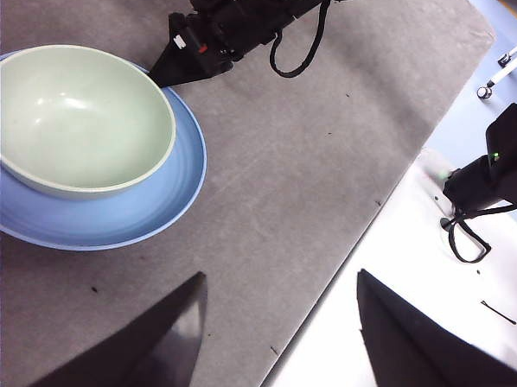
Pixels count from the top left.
Q: Robot, is the bowl located at column 79, row 119 under 63 cm from your finger tips? (yes/no)
A: yes
Q: How far away from the viewer does the plate located at column 113, row 226 sit? No need to be exact.
A: 31 cm
Q: I need to center on the plate located at column 113, row 226. Shift left or right?
A: left
